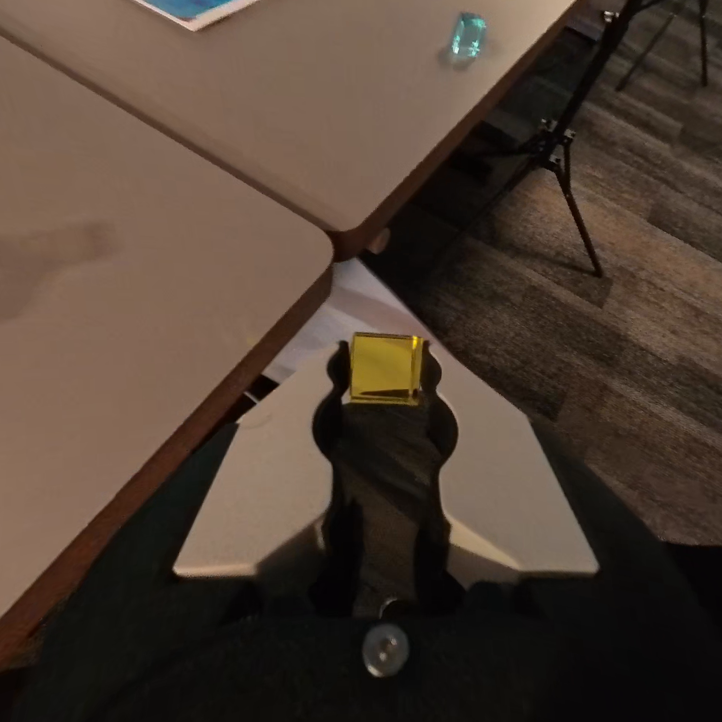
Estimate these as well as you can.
Report the depth value at the teal translucent block @ [468, 35].
(A) 1273mm
(B) 392mm
(C) 859mm
(D) 580mm
(B) 392mm
is the yellow translucent cube @ [384, 369] behind the point at [156, 31] depth-wise
(A) Yes
(B) No
(B) No
Are the camera and the point at [550, 273] less than 2000mm apart?
(A) No
(B) Yes
(B) Yes
Need the closer of the point at [288, 282] and the point at [697, 101] to the camera.
(A) the point at [288, 282]
(B) the point at [697, 101]
(A) the point at [288, 282]
Tell me the distance from the camera to the point at [379, 304].
(A) 66mm
(B) 32mm
(C) 139mm
(D) 291mm
(D) 291mm
